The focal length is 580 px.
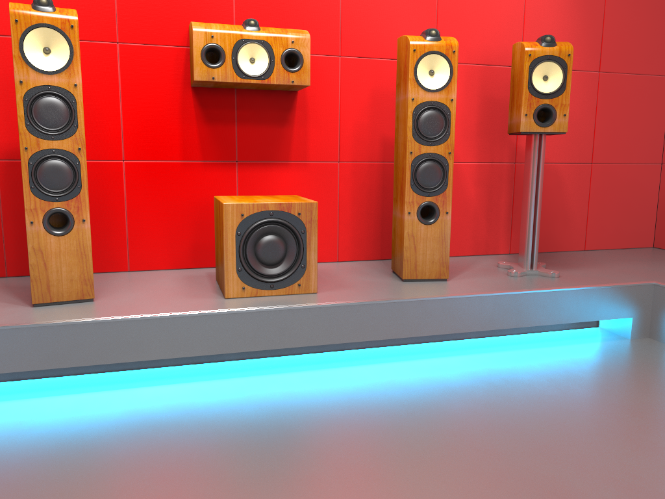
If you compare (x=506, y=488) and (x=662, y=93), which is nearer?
(x=506, y=488)

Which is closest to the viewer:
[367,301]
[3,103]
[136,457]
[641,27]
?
[136,457]

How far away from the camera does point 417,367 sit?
2.17 metres

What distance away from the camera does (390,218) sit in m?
2.96

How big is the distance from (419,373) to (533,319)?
1.92 ft

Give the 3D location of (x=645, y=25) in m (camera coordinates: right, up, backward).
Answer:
(1.75, 1.25, -3.22)

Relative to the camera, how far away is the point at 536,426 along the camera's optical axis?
171 centimetres

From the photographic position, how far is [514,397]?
6.25 ft

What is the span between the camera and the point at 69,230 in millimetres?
2025

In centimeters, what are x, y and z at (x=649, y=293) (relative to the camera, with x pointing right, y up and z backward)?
(138, -19, -251)

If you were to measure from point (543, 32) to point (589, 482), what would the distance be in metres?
2.42

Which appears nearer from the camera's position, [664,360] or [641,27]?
[664,360]

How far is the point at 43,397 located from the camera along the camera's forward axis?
1.87 meters

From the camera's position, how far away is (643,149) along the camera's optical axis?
11.0 feet

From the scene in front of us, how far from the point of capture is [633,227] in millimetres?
3418

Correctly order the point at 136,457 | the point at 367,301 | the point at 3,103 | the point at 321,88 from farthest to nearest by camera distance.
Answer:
the point at 321,88, the point at 3,103, the point at 367,301, the point at 136,457

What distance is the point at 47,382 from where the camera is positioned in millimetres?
1994

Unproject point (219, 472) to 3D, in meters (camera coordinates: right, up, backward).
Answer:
(-0.28, -0.56, -1.45)

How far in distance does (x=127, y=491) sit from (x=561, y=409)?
130cm

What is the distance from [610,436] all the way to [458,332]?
719 mm

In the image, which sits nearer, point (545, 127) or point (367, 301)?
point (367, 301)

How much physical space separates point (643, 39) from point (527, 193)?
1392mm

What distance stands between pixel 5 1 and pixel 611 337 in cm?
292
